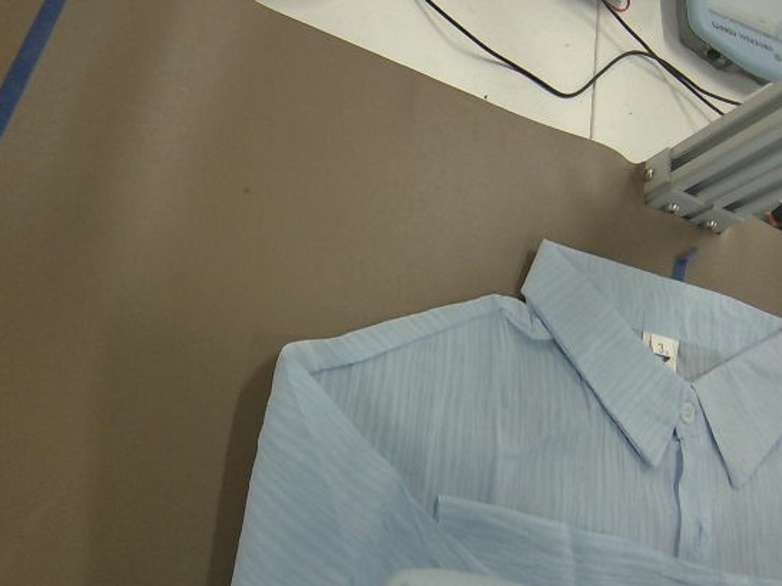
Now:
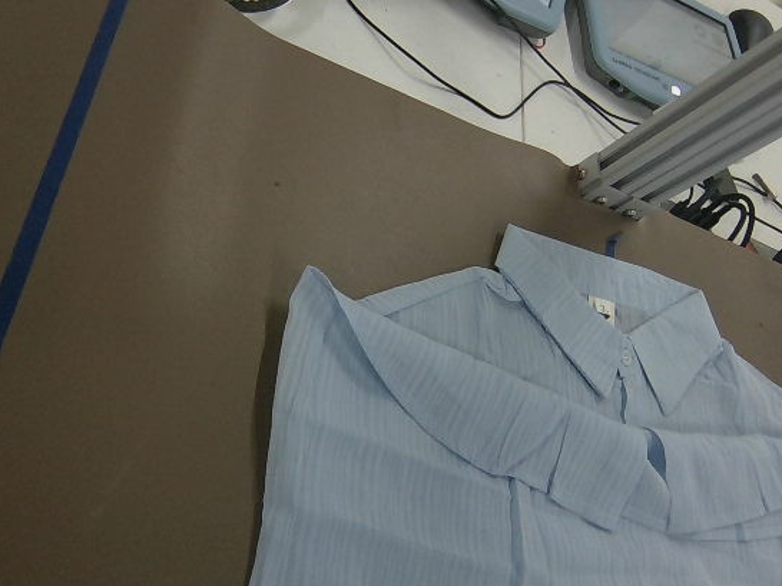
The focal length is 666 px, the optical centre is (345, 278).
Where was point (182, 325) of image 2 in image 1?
[102, 370]
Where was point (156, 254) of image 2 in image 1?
[80, 281]
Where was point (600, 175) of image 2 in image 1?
[671, 178]
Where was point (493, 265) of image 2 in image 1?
[518, 293]
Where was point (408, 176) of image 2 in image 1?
[418, 180]
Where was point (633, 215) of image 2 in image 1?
[713, 227]
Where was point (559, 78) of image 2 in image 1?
[643, 47]
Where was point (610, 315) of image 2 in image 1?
[671, 357]
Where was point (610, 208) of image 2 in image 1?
[683, 218]
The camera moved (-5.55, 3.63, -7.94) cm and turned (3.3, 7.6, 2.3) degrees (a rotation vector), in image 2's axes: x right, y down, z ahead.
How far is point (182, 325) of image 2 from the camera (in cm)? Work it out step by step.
Same point in image 1: (102, 370)
Lens distortion: small
Corrected for the turn = (102, 370) rotated by (-3.3, -7.6, -2.3) degrees = (-2, 429)
Disparity in x = -2 - 182 = -184 px
Pixels from centre = -2 - 345 = -347 px
Depth = (focal length · move right - pixels from centre · move ahead) / disparity = (666 · (-5.55) - (-347) · (-7.94)) / (-184) = (-3696.3 - 2755.18) / (-184) = -6451.48 / (-184) = 35.1 cm
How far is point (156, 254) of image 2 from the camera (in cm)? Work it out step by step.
Same point in image 1: (80, 281)
Lens distortion: small
Corrected for the turn = (80, 281) rotated by (-3.3, -7.6, -2.3) degrees = (-28, 334)
Disparity in x = -28 - 156 = -184 px
Pixels from centre = -28 - 345 = -373 px
Depth = (focal length · move right - pixels from centre · move ahead) / disparity = (666 · (-5.55) - (-373) · (-7.94)) / (-184) = (-3696.3 - 2961.62) / (-184) = -6657.92 / (-184) = 36.2 cm
